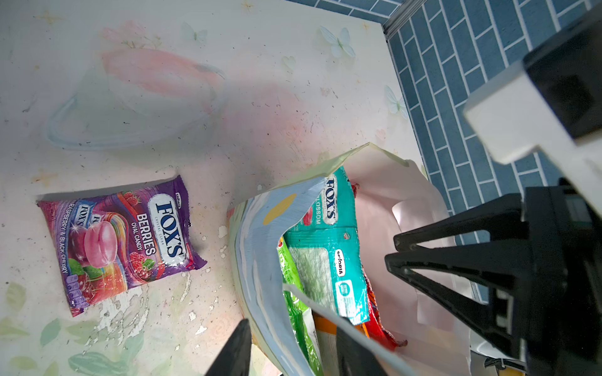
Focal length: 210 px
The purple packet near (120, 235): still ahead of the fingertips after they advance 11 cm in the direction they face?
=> yes
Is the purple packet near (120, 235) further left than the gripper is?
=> yes
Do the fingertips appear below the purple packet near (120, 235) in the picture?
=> yes
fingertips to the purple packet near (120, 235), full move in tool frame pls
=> 22.1 cm to the left, then 6.9 cm down, then 15.9 cm forward
